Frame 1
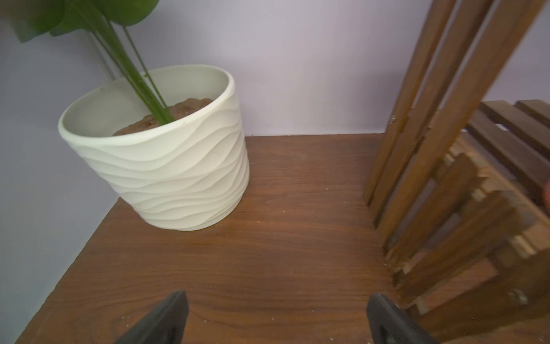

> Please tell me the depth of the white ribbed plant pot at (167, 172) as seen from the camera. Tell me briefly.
That's 21.8 cm.
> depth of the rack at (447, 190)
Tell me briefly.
Looks like 16.0 cm.
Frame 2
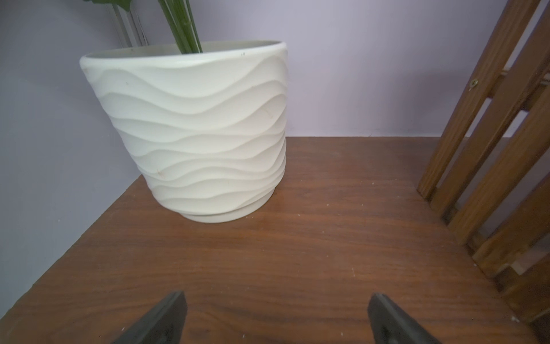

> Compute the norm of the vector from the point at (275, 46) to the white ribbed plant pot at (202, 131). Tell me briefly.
approx 10.0 cm
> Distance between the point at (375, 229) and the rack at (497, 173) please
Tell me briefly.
About 12.4 cm apart.
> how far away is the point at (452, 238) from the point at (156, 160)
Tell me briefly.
Roughly 34.9 cm in a straight line.
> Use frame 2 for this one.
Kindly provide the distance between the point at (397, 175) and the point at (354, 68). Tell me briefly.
Approximately 22.0 cm.
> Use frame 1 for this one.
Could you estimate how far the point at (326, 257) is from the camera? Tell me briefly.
That's 27.8 cm.
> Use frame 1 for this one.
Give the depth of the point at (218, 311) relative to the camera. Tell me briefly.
Roughly 23.6 cm.
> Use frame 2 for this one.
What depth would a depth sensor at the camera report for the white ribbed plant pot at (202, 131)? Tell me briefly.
17.8 cm.
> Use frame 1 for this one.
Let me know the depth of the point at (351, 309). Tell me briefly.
Depth: 23.5 cm.
